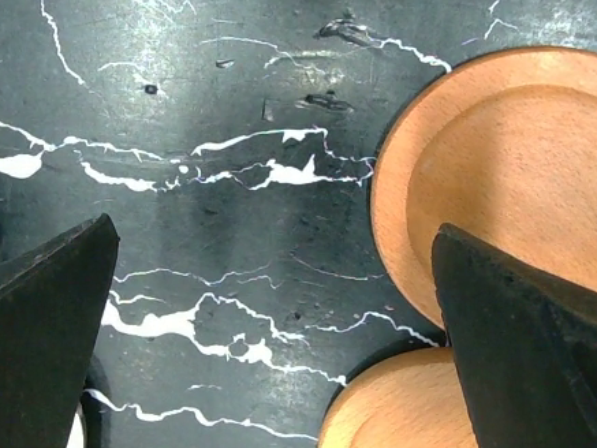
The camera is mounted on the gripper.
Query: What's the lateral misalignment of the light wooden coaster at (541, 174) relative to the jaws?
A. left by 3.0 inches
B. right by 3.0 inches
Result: B
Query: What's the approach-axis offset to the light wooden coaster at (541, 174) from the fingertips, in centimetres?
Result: 1.3 centimetres
